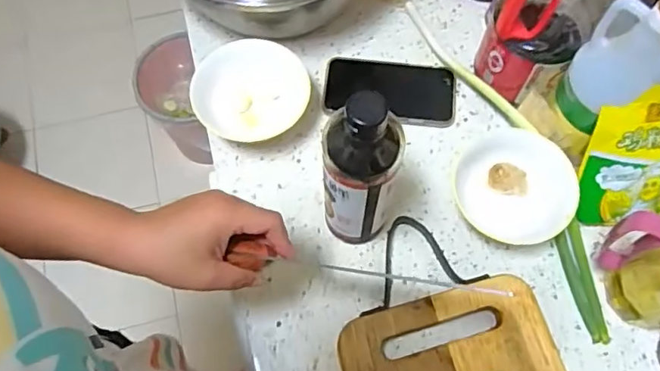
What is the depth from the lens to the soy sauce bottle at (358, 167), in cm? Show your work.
Edge pixels: (363, 89), (363, 243)
True span across the view ~ 13.1 cm
Span in pixels = 243 - 89 = 154 px
Focal length ~ 540 px
Depth = focal length * true span / span in pixels = 540 * 13.1 / 154 = 45.9 cm
